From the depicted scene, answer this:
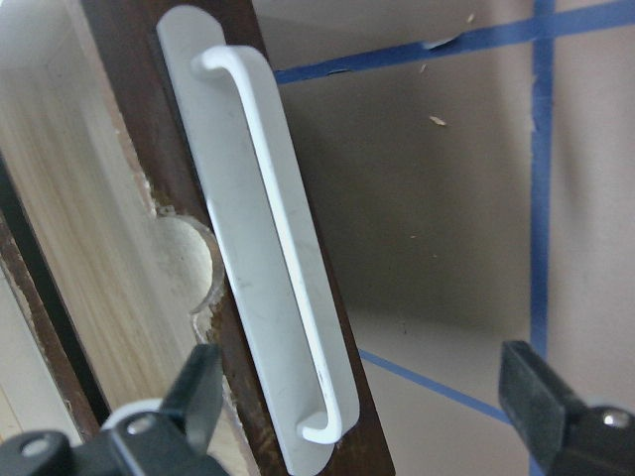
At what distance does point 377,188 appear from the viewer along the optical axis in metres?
0.32

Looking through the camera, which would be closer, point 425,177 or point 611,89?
point 611,89

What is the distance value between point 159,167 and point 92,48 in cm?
4.5

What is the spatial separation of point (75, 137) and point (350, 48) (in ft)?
0.69

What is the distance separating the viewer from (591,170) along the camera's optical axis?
0.21 meters

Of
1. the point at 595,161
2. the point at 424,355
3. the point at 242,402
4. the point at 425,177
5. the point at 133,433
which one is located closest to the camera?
the point at 133,433

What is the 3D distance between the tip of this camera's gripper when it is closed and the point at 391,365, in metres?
0.24

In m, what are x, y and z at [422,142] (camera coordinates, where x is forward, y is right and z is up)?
(0.278, 0.058, 0.056)

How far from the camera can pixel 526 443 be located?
12.6 centimetres

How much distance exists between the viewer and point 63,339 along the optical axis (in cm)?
31.9

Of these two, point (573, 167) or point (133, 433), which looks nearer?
point (133, 433)

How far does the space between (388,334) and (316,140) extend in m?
0.16

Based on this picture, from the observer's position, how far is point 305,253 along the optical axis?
17.2cm

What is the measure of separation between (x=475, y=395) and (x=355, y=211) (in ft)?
0.51

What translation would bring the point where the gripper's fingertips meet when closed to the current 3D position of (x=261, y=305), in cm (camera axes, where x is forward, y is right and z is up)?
(2.7, -3.7, 1.1)

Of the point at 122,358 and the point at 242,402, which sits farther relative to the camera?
the point at 122,358

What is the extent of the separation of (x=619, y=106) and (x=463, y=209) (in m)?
0.10

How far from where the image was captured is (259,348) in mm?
186

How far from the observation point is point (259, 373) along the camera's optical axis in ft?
0.62

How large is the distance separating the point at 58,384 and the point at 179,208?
216 millimetres

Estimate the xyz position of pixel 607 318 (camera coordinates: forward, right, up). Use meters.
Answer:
(0.233, 0.142, -0.041)

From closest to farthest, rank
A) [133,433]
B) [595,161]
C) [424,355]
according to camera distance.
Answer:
1. [133,433]
2. [595,161]
3. [424,355]

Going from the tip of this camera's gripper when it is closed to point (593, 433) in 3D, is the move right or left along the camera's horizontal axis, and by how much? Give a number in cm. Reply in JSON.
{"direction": "right", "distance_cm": 4.3}

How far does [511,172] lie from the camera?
242 mm

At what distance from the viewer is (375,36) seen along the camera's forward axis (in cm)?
27.4

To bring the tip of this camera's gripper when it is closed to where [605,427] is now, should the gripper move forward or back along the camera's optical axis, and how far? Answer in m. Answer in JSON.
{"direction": "back", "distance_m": 0.063}

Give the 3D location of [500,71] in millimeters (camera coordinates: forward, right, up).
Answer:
(227, 85, 80)
